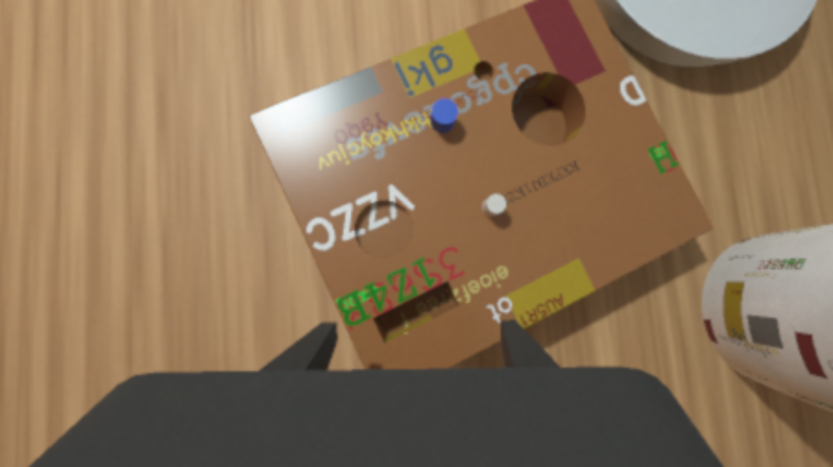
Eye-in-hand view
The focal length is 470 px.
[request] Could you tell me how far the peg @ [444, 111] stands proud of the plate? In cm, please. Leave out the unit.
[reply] 1.2
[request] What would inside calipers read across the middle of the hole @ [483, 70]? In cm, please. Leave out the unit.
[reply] 0.8
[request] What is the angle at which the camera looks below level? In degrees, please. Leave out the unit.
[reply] 86
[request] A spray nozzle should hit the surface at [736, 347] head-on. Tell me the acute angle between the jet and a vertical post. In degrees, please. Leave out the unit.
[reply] 86
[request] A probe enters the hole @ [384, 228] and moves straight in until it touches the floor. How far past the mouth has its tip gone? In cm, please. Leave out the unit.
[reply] 0.5
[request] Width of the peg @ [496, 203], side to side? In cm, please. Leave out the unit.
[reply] 0.7
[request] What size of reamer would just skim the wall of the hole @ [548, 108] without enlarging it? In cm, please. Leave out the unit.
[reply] 3.1
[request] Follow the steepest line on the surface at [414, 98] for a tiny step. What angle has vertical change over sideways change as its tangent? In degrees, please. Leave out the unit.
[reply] 0
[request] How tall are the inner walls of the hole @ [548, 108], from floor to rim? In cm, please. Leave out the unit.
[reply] 2.4
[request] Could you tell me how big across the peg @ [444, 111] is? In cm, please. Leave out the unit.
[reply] 1.0
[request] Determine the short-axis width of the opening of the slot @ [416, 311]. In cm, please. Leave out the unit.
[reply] 1.0
